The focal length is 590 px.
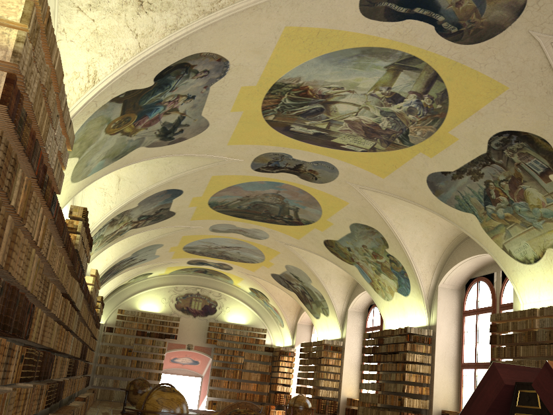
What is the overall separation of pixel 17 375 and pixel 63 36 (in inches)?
187

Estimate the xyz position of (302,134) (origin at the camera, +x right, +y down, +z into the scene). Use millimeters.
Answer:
(640, -1749, 14159)

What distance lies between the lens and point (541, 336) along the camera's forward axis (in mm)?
12065

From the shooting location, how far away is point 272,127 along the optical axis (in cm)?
1381

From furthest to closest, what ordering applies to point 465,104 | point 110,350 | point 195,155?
point 110,350
point 195,155
point 465,104

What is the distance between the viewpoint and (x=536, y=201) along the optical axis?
12537 millimetres

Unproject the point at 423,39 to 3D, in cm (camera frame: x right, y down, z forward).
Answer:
(249, -284, 1000)

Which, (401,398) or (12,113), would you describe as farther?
(401,398)

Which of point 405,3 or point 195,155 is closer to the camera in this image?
point 405,3

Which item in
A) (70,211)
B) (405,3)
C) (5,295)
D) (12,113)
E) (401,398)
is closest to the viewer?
(12,113)

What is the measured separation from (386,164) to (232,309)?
2172 centimetres

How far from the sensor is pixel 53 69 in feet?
21.3

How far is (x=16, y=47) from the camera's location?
5033 millimetres

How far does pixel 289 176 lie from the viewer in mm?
17019

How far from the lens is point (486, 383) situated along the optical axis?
5049 millimetres

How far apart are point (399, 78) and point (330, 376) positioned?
1677cm

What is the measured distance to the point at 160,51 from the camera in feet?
30.0

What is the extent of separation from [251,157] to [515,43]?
7.78 m

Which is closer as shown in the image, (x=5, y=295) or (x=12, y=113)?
(x=12, y=113)

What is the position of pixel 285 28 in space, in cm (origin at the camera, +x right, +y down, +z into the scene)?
(14, -291, 968)

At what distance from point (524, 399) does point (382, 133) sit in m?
9.34

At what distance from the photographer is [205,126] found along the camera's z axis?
13099 mm

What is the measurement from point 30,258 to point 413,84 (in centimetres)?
760
